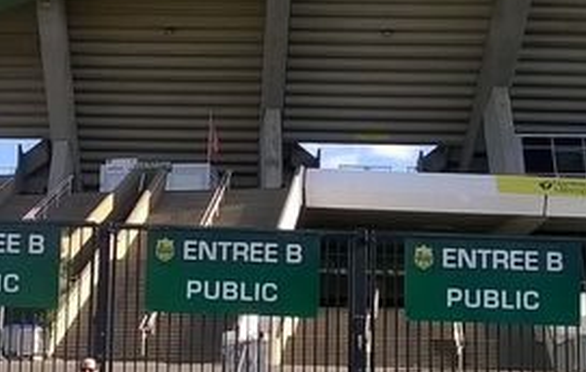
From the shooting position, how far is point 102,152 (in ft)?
144

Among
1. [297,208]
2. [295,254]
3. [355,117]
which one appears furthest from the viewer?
[355,117]

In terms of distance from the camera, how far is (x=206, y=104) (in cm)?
4291

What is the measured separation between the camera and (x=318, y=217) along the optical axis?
39801 millimetres

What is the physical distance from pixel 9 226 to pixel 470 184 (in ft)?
95.0

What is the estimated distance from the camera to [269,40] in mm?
39582

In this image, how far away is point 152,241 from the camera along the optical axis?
11.3 meters

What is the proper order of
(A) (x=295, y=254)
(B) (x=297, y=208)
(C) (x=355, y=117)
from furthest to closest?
(C) (x=355, y=117) > (B) (x=297, y=208) > (A) (x=295, y=254)

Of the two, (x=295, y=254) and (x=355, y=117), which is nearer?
(x=295, y=254)

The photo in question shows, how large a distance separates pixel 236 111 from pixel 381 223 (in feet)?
22.6

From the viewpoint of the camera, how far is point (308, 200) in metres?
38.0

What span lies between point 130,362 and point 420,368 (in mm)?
3014

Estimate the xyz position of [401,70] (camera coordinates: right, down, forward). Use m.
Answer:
(3.78, -4.08, 42.28)

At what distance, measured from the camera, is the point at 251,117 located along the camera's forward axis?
43.2 meters

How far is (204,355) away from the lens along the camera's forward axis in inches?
474

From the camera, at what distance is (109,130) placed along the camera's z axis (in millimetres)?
43408

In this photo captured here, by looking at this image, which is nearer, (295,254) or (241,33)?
(295,254)

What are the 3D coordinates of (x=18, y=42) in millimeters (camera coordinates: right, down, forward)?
(-9631, -5088, 40182)

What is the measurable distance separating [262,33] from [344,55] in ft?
10.2

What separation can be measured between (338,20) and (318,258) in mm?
29300

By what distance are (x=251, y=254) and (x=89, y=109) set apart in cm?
3217

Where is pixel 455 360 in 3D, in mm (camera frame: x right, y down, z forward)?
(1697, 1840, 12412)

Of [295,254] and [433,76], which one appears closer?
[295,254]
